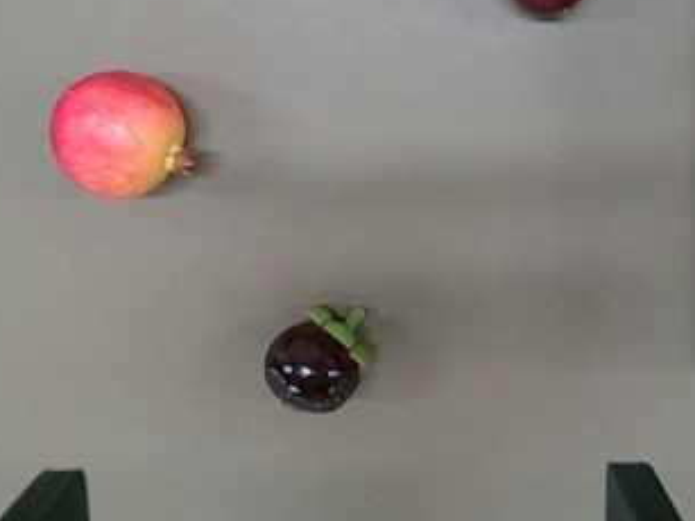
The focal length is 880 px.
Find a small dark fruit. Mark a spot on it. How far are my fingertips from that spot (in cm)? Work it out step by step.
Where the fingertips would meet: pixel (352, 486), depth ≈ 16.4 cm
Small dark fruit: pixel (318, 361), depth ≈ 54.2 cm
Forward = object depth − fingertip depth = 54.2 − 16.4 = 37.8 cm
Right of the fingertips ≈ -4.5 cm
Down from the fingertips ≈ 6.5 cm
Total distance = √(forward² + right² + down²) = √(37.8² + (-4.5)² + 6.5²) = 38.6 cm
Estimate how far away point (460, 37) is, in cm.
54.3
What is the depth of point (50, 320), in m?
0.60
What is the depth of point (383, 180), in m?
0.57
